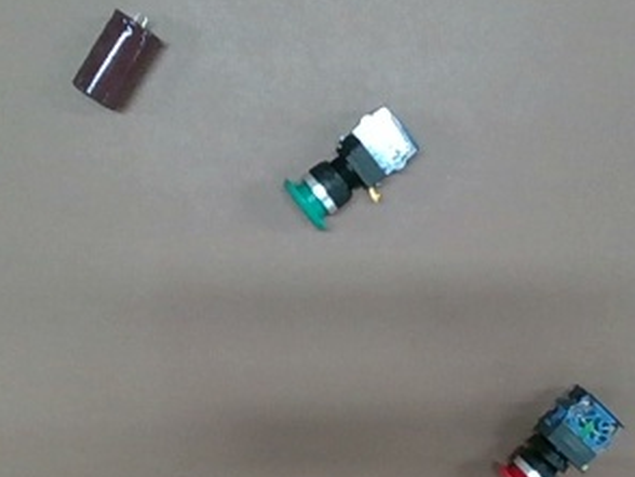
The small dark maroon cylinder width (cm)?
3.1 cm
How long would the small dark maroon cylinder be if I held it up to a ruler (cm)?
5.3 cm
what is distance of the small dark maroon cylinder to the camera
[cm]
48.1 cm
